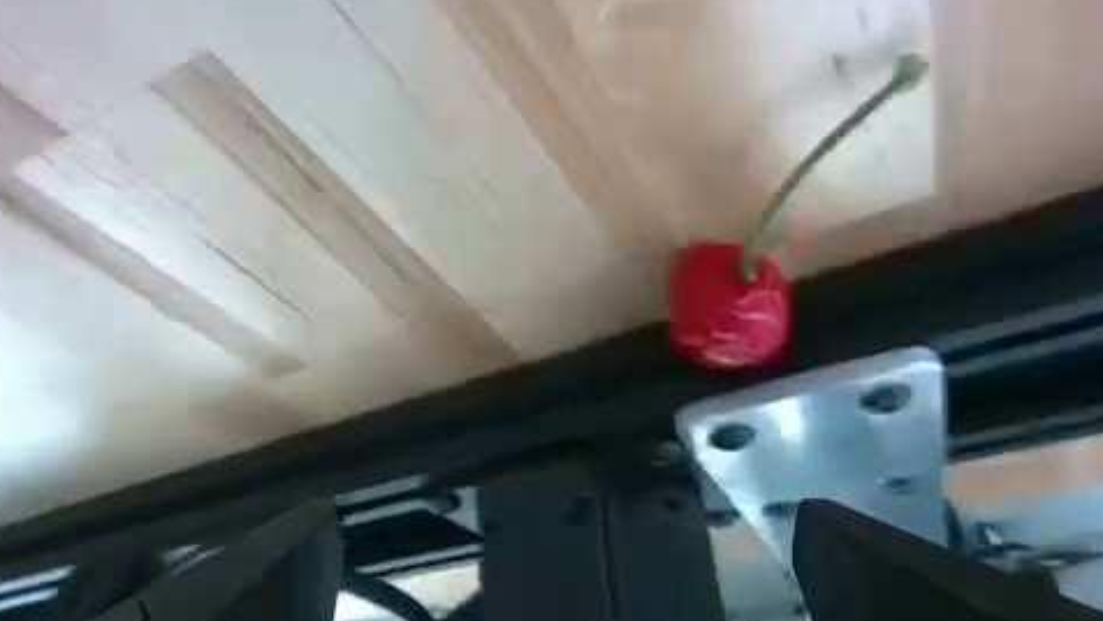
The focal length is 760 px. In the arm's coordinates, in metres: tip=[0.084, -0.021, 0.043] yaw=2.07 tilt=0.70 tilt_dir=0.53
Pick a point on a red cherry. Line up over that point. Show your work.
Red cherry: at (731, 311)
Where the gripper would land: (569, 230)
Error right in the picture ≈ 0.028 m
Error up in the picture ≈ -0.006 m
Picture right, in the arm's axes = (cos(yaw), sin(yaw)) = (cos(2.07), sin(2.07)) = (-0.479, 0.878)
Picture up, in the arm's axes = (-sin(yaw), cos(yaw)) = (-0.878, -0.479)
Move = error right × picture right + error up × picture up = 0.028 × (-0.479, 0.878) + (-0.006) × (-0.878, -0.479) = (-0.008, 0.027) m
Target = tip + move = (0.084, -0.021) + (-0.008, 0.027) = (0.076, 0.006) m
Length of the move = √((-0.008)² + 0.027²) = 0.028 m
Lined up before the move (within 0.02 m)? 0.028 ≥ 0.02, so no
